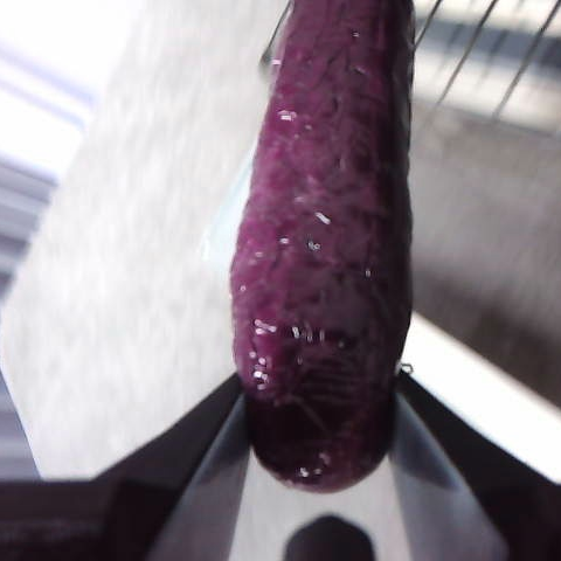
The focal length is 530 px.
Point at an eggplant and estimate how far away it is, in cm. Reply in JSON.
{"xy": [321, 279], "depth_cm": 10.5}
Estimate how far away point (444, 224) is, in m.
0.263
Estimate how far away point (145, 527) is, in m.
0.065
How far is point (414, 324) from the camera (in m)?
0.261
